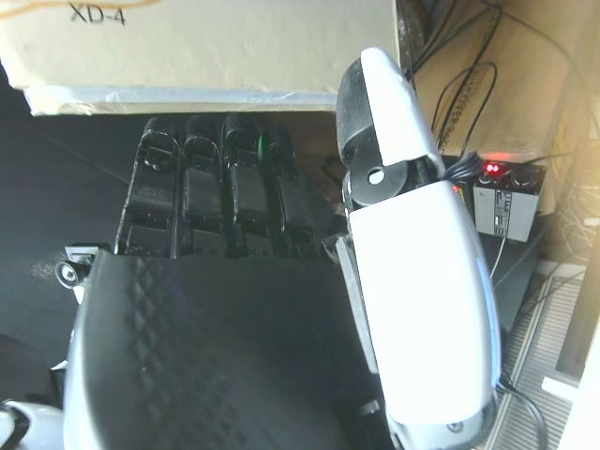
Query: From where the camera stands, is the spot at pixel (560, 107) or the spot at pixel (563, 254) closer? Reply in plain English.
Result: The spot at pixel (560, 107) and the spot at pixel (563, 254) differ in depth, and the closer of them is the spot at pixel (560, 107).
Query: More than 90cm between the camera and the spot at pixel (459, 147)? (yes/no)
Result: no
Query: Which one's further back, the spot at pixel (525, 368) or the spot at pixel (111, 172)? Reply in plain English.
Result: Between the spot at pixel (525, 368) and the spot at pixel (111, 172), the one lying at greater depth is the spot at pixel (525, 368).
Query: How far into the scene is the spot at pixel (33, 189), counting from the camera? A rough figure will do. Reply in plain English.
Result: Relative to the camera, the spot at pixel (33, 189) sits at a depth of 48cm.
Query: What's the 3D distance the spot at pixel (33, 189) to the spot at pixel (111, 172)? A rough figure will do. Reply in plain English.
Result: The actual distance between the spot at pixel (33, 189) and the spot at pixel (111, 172) is close to 12cm.
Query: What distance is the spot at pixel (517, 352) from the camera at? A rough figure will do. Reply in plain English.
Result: The z-distance from the camera to the spot at pixel (517, 352) is 196cm.
